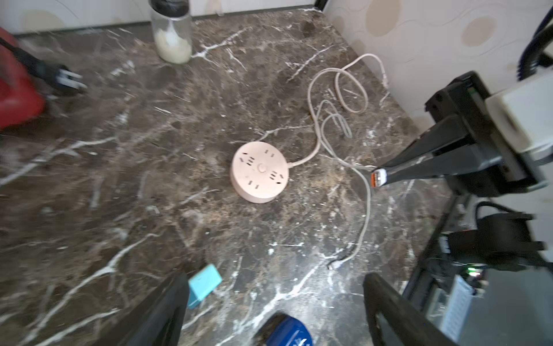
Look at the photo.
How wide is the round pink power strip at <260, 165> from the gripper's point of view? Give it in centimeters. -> My estimate is 9.9 cm.
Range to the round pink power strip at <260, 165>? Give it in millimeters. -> Close to 337 mm.
